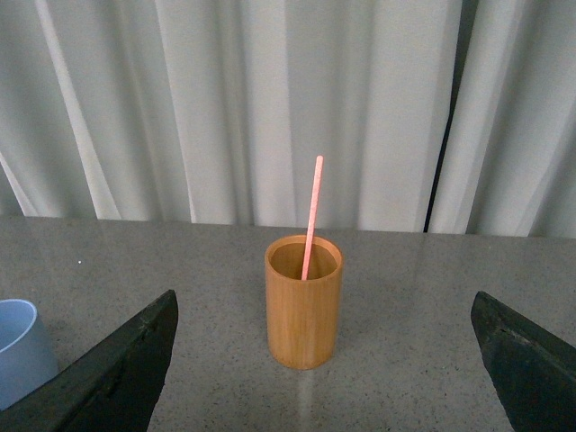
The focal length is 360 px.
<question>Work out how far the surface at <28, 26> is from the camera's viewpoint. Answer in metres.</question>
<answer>0.559 m.</answer>
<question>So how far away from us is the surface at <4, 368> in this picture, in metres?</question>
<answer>0.307 m.</answer>
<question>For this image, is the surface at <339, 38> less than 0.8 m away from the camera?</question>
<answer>Yes.</answer>
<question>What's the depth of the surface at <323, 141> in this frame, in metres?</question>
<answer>0.599 m.</answer>
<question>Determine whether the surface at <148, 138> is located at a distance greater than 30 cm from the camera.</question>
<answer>Yes.</answer>
